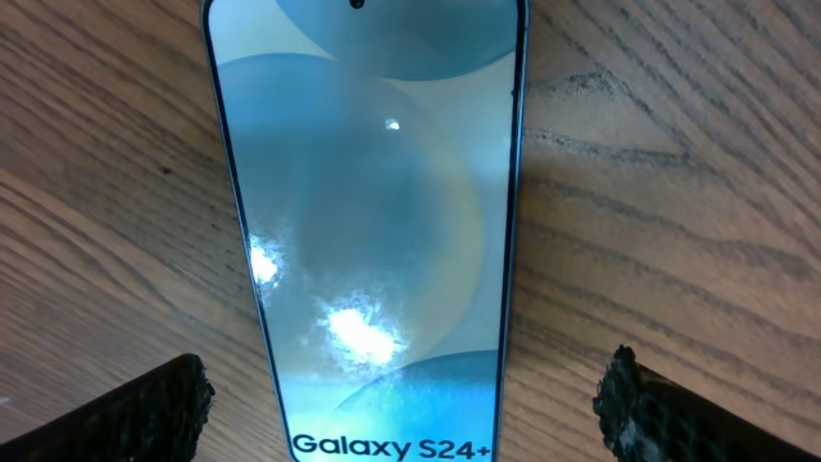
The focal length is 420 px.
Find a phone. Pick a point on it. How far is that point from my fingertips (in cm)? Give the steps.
Where the fingertips would meet: pixel (407, 379), depth ≈ 9.5 cm
Phone: pixel (368, 94), depth ≈ 10.0 cm
Ahead = object depth - fingertip depth = 10.0 - 9.5 = 0.5 cm
Right of the fingertips ≈ -0.9 cm
Down from the fingertips ≈ -6.7 cm
Total distance = √(ahead² + right² + down²) = √(0.5² + (-0.9)² + (-6.7)²) = 6.8 cm
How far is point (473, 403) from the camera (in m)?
0.135
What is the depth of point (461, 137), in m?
0.103
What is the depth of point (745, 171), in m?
0.110
